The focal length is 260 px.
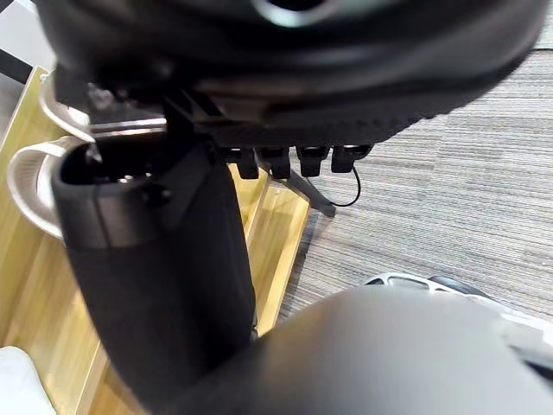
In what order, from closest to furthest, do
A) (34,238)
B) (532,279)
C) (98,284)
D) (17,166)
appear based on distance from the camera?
(98,284), (17,166), (34,238), (532,279)

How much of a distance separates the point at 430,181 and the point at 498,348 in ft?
1.779

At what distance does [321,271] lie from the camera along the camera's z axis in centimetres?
60.5

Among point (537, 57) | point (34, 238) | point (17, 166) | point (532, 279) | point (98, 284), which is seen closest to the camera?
point (98, 284)

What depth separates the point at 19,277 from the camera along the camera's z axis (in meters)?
0.346

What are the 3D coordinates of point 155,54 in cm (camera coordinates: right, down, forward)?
(-2.1, -2.6, 4.2)

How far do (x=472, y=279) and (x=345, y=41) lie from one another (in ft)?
1.850

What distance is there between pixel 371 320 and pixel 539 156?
0.605 metres

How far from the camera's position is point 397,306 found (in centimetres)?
9.0

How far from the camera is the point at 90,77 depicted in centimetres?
4.6

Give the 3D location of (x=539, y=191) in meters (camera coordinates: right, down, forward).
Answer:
(0.459, -0.037, 0.455)

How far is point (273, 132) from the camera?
6.3cm

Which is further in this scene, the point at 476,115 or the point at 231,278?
the point at 476,115

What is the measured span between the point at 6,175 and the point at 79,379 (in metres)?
0.209

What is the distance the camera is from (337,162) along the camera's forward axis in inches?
4.32

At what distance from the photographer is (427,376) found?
0.210 ft

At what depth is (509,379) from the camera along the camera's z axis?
0.063 m

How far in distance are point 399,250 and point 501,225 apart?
0.179m

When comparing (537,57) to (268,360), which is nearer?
(268,360)

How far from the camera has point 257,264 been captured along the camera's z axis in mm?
525

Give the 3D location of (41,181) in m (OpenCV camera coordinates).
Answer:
(-0.249, -0.031, 0.264)

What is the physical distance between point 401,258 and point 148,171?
565 millimetres

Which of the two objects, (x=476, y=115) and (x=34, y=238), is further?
(x=476, y=115)
